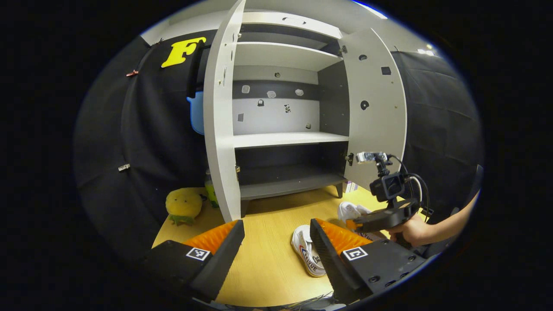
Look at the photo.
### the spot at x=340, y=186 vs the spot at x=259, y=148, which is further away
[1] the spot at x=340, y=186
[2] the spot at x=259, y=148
[2]

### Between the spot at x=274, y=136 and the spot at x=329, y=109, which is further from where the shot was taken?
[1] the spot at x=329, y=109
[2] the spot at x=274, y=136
[1]

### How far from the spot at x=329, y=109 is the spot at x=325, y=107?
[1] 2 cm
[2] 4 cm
[2]

